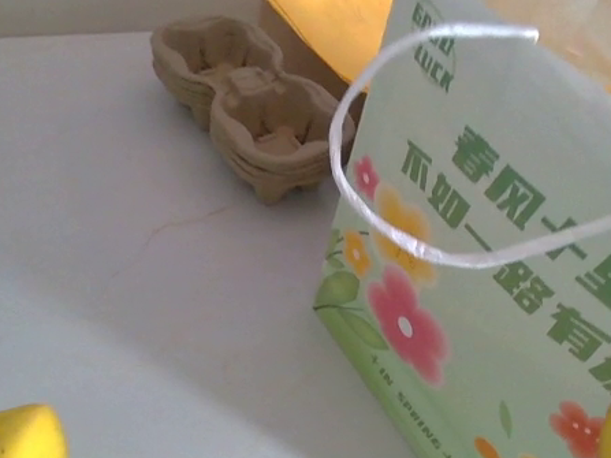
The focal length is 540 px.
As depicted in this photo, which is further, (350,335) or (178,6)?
(178,6)

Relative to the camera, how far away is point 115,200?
0.438 meters

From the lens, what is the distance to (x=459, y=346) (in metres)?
0.251

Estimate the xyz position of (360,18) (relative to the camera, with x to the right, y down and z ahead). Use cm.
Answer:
(6.1, -23.5, 59.7)

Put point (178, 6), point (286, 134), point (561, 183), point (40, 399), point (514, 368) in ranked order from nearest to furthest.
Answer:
point (561, 183)
point (514, 368)
point (40, 399)
point (286, 134)
point (178, 6)

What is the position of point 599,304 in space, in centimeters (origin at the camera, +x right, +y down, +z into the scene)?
(9.8, 2.5, 17.5)

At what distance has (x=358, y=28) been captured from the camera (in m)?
0.582

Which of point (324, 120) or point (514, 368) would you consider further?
point (324, 120)

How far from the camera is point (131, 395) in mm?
336

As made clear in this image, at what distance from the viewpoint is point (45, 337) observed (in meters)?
0.353

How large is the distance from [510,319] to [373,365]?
14.5cm

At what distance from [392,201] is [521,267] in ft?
0.257

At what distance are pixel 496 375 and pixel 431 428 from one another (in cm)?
8.9

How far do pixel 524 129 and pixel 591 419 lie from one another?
0.112 m

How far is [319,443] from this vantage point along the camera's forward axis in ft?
1.094

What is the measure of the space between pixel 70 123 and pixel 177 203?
13.6cm

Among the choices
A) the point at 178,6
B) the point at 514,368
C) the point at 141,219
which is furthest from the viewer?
the point at 178,6

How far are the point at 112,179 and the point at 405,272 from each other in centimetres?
28.6

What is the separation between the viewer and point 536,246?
0.176 m

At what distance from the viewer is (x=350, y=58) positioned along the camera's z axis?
1.734ft

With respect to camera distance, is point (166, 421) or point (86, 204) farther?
point (86, 204)

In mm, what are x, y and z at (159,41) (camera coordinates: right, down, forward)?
(-129, -165, 476)

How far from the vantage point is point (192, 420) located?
0.332 meters
